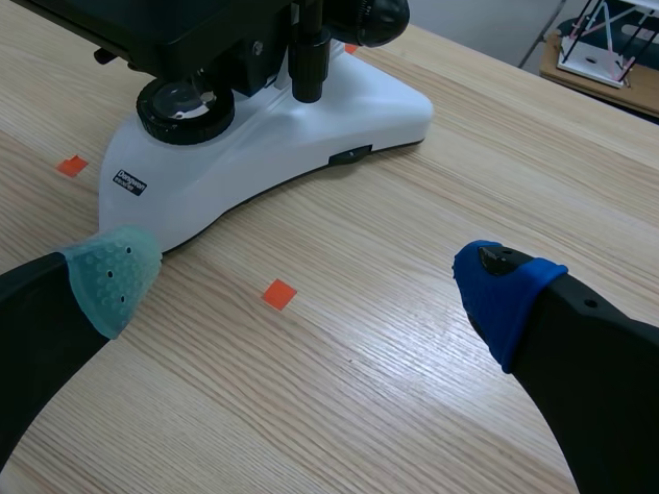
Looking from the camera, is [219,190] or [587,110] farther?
[587,110]

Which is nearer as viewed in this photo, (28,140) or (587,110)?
(28,140)

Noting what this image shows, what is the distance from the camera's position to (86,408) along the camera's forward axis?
25.3 cm

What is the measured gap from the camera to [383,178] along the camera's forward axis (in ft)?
1.221

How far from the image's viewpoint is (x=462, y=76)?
1.518 feet

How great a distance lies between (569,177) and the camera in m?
0.393

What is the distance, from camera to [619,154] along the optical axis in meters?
0.416

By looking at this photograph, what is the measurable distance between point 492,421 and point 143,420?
225 mm

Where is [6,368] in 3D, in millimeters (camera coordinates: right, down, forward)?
(-62, 23, 78)

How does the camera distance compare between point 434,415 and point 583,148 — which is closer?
point 434,415

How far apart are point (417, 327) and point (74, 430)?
231 mm

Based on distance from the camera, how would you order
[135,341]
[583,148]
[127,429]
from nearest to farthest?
[127,429] → [135,341] → [583,148]

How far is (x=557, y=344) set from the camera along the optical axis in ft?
0.268

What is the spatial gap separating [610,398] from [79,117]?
44.3cm

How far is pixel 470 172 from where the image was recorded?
1.264 ft

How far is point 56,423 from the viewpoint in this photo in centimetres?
24.8

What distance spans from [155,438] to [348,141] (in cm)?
26.0

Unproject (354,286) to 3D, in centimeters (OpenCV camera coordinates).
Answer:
(1.9, 3.0, 31.2)

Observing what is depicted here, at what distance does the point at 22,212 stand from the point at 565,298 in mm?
378

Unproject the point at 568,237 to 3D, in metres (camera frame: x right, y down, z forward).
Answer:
(0.212, -0.009, 0.355)

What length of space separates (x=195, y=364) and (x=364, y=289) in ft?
0.429

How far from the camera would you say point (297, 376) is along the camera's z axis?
0.274 metres

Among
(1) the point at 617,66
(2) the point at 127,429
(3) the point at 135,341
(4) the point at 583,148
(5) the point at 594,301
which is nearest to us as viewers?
(5) the point at 594,301
